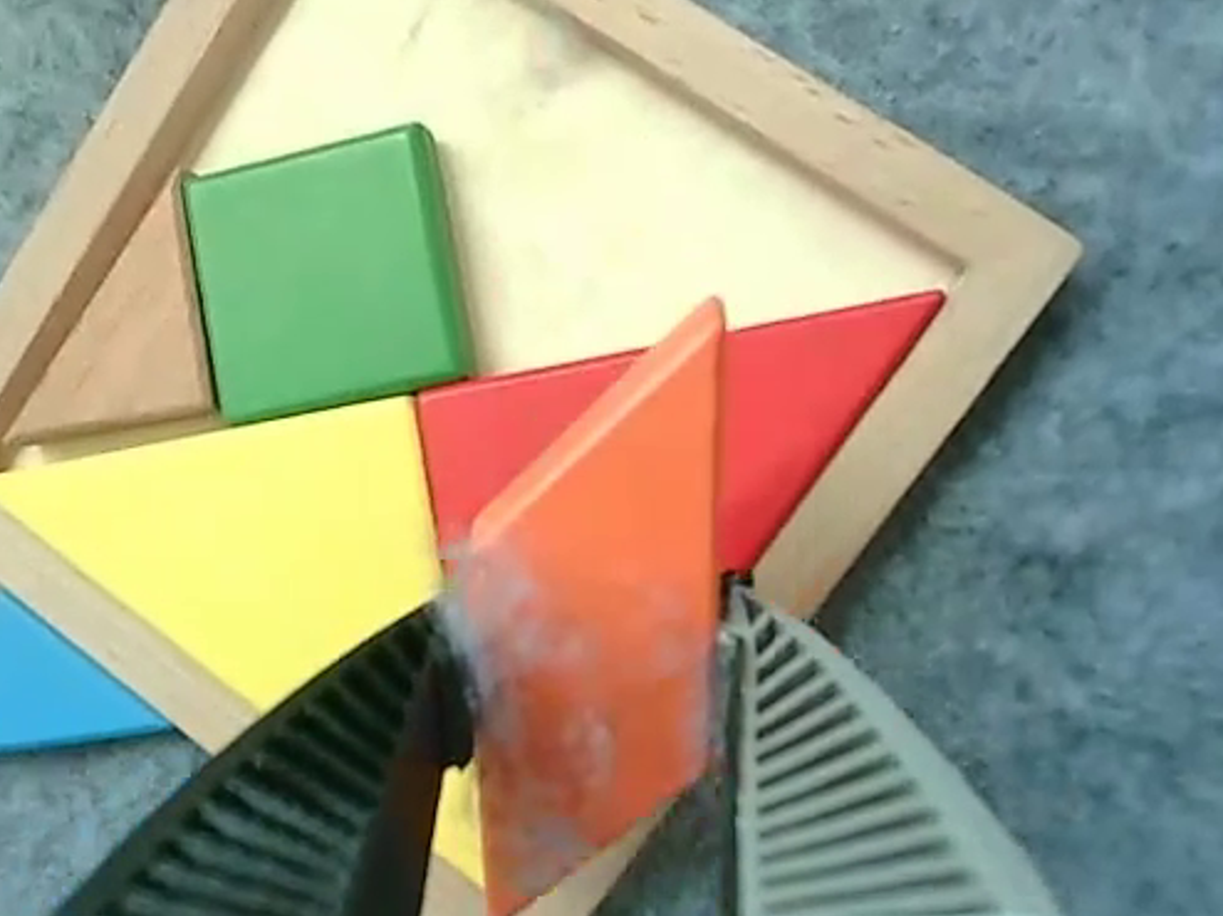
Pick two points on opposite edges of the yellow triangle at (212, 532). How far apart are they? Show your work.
Real span: about 3.8 cm
Endpoints: (195, 438), (245, 703)
Apparent span = sqrt((245 - 195)^2 + (703 - 438)^2) = 270 px
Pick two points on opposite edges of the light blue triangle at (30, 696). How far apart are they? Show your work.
Real span: about 2.1 cm
Endpoints: (21, 605), (36, 751)
Apparent span = sqrt((36 - 21)^2 + (751 - 605)^2) = 147 px
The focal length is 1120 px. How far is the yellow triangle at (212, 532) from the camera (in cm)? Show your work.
Depth = focal length * real span / apparent span = 1120 * 3.8 / 270 = 15.8 cm
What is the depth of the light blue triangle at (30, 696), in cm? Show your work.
Depth = focal length * real span / apparent span = 1120 * 2.1 / 147 = 16.0 cm
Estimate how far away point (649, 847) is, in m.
0.153
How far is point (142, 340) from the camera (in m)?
0.157
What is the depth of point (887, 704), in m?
0.099
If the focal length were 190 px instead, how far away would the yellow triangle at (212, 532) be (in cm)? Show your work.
Depth = focal length * real span / apparent span = 190 * 3.8 / 270 = 2.7 cm
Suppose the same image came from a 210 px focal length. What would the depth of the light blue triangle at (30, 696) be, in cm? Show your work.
Depth = focal length * real span / apparent span = 210 * 2.1 / 147 = 3.0 cm
